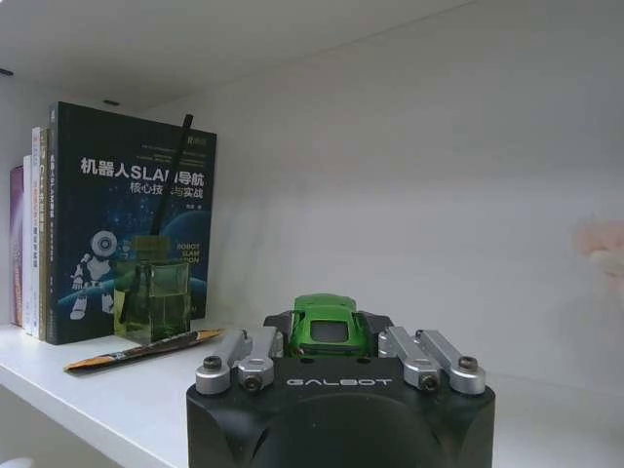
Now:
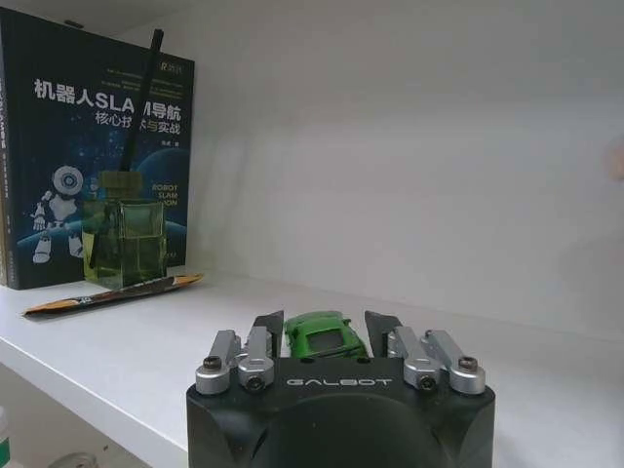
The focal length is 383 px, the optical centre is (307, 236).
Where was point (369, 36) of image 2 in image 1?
[371, 117]
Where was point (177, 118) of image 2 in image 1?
[201, 184]
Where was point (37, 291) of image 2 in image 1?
[72, 346]
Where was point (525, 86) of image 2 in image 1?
[508, 161]
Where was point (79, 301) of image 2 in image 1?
[114, 357]
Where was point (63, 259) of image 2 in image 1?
[96, 316]
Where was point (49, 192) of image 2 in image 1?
[87, 255]
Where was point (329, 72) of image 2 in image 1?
[336, 146]
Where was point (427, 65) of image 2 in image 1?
[423, 142]
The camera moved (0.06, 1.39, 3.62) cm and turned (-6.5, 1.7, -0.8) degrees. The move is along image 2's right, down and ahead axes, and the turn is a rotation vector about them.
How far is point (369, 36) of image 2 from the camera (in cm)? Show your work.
Match in image 1: (371, 117)
Lens distortion: small
Corrected for the turn = (371, 117) rotated by (6.5, -1.7, 0.8) degrees = (364, 69)
Disparity in y = 69 - 36 = 33 px
Pixels from centre = 69 - 236 = -167 px
Depth = (focal length * move down - pixels from centre * move ahead) / disparity = (383 * 1.39 - (-167) * 3.62) / 33 = (532.37 - (-604.54)) / 33 = 1136.91 / 33 = 34.5 cm
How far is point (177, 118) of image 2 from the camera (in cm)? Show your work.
Match in image 1: (201, 184)
Lens distortion: small
Corrected for the turn = (201, 184) rotated by (6.5, -1.7, 0.8) degrees = (187, 137)
Disparity in y = 137 - 118 = 19 px
Pixels from centre = 137 - 236 = -99 px
Depth = (focal length * move down - pixels from centre * move ahead) / disparity = (383 * 1.39 - (-99) * 3.62) / 19 = (532.37 - (-358.38)) / 19 = 890.75 / 19 = 46.9 cm
